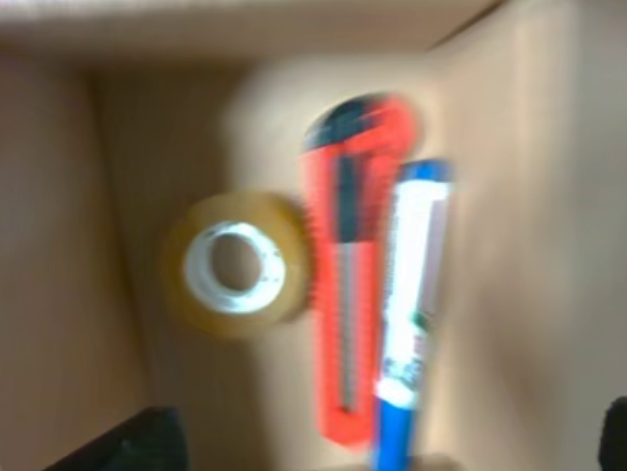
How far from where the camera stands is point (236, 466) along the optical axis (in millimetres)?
253

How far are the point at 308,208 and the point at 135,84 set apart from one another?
8.2 centimetres

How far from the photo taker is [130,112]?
0.223 meters

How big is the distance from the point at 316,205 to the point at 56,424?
0.393 ft

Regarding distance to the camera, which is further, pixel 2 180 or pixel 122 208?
pixel 122 208

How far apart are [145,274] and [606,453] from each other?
0.631 ft

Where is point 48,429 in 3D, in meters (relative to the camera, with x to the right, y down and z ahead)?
(-0.080, 0.059, 0.174)

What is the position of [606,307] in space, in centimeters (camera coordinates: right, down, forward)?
(14.1, 3.5, 23.9)

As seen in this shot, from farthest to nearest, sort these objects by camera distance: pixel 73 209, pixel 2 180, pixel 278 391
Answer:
pixel 278 391, pixel 73 209, pixel 2 180

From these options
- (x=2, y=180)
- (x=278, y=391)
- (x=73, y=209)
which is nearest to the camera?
(x=2, y=180)

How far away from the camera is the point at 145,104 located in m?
0.222

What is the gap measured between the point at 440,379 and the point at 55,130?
0.186 meters

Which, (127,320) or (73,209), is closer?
(73,209)

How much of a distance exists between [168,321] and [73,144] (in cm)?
8.1

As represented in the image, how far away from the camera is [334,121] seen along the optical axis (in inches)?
8.71

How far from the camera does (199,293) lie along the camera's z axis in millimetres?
234

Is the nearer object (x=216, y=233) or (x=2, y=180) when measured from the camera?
(x=2, y=180)

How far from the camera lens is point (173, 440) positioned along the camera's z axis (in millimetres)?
95

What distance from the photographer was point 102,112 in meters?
0.223

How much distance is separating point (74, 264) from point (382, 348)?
0.417 ft

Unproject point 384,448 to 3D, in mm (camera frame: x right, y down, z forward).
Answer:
(33, 99, 244)

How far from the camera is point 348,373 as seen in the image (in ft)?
0.792

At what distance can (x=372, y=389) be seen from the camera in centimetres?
24.3
